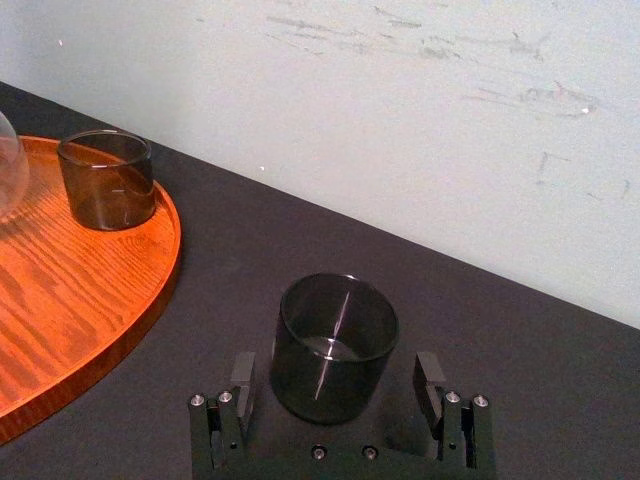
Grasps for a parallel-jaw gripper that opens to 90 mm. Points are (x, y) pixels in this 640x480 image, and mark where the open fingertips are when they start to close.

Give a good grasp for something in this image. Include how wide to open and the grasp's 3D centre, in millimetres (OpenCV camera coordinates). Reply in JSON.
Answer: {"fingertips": [[261, 323], [404, 366]], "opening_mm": 88, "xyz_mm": [6, 59, 234]}

